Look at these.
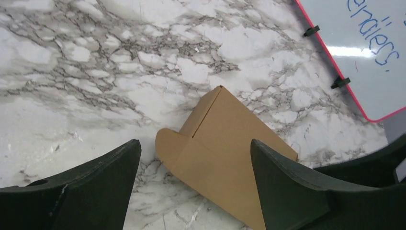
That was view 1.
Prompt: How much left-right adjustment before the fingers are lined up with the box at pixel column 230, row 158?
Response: Right: 41 millimeters

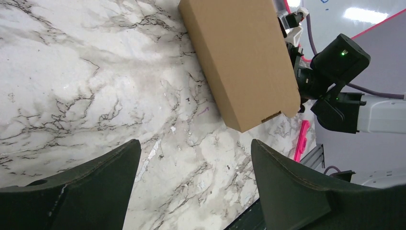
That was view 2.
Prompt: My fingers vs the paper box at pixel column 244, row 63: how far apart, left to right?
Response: Right: 55 millimeters

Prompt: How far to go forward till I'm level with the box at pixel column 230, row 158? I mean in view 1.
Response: Approximately 50 millimeters

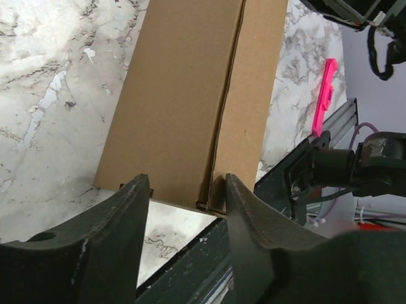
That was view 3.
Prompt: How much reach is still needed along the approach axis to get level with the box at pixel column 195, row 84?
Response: Approximately 53 millimeters

